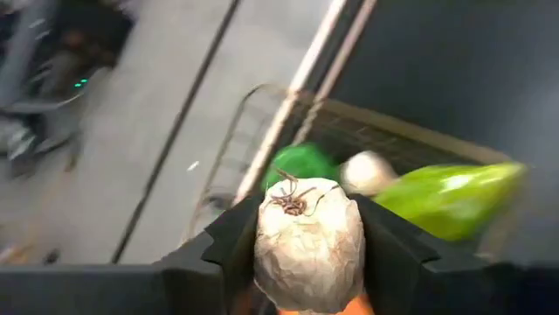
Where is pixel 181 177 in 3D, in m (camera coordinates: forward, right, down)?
(1.710, -0.606, 0.102)

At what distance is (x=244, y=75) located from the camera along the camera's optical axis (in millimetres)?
1581

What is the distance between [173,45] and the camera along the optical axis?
6.524ft

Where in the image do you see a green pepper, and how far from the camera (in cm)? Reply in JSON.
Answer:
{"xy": [300, 162], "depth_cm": 27.7}

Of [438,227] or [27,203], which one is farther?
[27,203]

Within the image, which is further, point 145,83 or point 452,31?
point 145,83

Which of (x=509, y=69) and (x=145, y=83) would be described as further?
(x=145, y=83)

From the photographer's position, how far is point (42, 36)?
202.8cm

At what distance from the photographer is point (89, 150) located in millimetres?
2351

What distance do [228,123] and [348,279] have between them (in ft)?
5.095

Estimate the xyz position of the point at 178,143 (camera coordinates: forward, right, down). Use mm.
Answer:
(1776, -646, -108)

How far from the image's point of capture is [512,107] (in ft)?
0.850

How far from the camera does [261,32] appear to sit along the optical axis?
1575mm

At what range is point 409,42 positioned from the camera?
1.040ft

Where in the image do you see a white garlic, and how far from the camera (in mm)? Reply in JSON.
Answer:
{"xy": [307, 236], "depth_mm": 84}

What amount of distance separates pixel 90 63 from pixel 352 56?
8.626ft

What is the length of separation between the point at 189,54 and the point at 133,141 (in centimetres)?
74.9

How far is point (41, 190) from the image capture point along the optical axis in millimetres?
2668

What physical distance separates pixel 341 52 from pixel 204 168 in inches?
54.28
